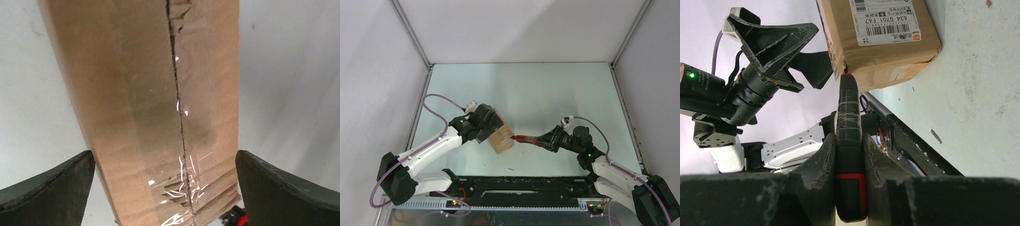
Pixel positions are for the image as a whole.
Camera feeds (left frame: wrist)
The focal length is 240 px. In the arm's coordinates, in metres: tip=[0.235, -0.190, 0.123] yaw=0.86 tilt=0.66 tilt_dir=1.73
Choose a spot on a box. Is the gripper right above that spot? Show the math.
Box: pixel (143, 106)
Going straight down, the gripper lands at: (161, 152)
Offset right in the picture ≈ -0.011 m
Offset up in the picture ≈ 0.034 m
Picture right, in the arm's axes = (cos(yaw), sin(yaw)) = (cos(0.86), sin(0.86)) = (0.652, 0.758)
Picture up, in the arm's axes = (-sin(yaw), cos(yaw)) = (-0.758, 0.652)
Move = offset right × picture right + offset up × picture up = -0.011 × (0.652, 0.758) + 0.034 × (-0.758, 0.652) = (-0.033, 0.014) m
New position = tip + move = (0.235, -0.190) + (-0.033, 0.014) = (0.202, -0.176) m
Distance to move = √((-0.033)² + 0.014²) = 0.036 m
Lined up (within 0.02 m)? 0.036 ≥ 0.02, so no
